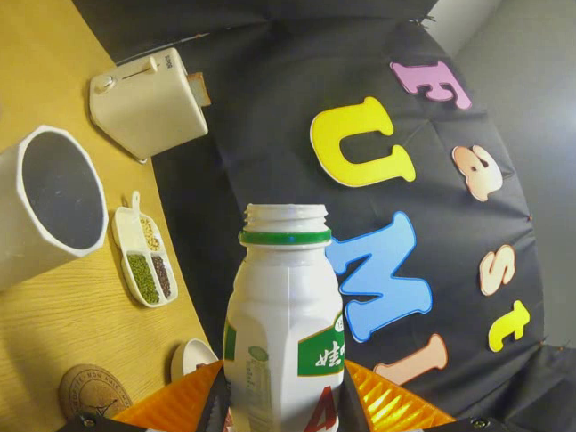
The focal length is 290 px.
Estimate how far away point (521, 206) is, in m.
0.79
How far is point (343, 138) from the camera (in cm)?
73.4
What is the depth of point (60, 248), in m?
0.09
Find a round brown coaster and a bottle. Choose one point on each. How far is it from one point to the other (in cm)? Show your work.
Round brown coaster: at (93, 393), depth ≈ 16.5 cm
Bottle: at (283, 339), depth ≈ 10.0 cm
Gap in the image plane ≈ 17.8 cm
Depth gap = 16.5 - 10.0 = 6.5 cm
Total distance = √(gap in the image plane² + depth gap²) = √(17.8² + 6.5²) = 18.9 cm
